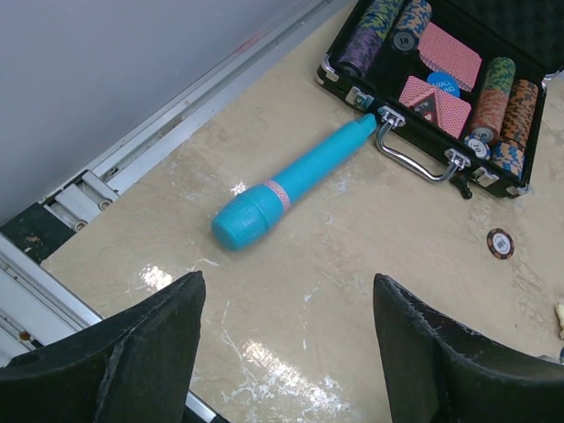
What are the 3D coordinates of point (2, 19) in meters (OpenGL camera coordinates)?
(-0.158, 0.109, -0.234)

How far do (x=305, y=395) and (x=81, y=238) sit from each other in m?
0.242

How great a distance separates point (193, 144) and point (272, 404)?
0.260 metres

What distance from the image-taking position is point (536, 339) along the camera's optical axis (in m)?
0.436

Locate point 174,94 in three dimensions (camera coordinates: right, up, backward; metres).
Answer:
(-0.117, 0.128, -0.441)

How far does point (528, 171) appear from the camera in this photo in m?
0.474

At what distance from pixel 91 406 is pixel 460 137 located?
512mm

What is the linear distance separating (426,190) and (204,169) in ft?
0.856

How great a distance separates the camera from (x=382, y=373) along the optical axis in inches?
14.85

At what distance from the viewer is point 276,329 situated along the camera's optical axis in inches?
14.43

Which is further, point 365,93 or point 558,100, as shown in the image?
point 558,100

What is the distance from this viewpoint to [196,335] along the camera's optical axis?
0.453 ft

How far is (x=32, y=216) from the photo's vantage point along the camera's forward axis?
36.1 cm

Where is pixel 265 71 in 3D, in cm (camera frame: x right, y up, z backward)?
(-1.9, 16.6, -47.2)

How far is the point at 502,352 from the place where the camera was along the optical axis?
0.075 metres

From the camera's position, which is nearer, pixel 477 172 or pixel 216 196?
pixel 216 196

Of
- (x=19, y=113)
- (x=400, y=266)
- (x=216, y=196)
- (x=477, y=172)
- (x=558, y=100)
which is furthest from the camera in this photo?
(x=558, y=100)

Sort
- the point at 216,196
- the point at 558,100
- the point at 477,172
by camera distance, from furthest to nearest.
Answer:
the point at 558,100 > the point at 477,172 > the point at 216,196

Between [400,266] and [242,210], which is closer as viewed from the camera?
[242,210]

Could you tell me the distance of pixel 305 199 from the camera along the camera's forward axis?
1.380ft

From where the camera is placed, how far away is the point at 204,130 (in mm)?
418

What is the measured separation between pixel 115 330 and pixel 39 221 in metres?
0.320

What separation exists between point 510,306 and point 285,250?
28.0 centimetres
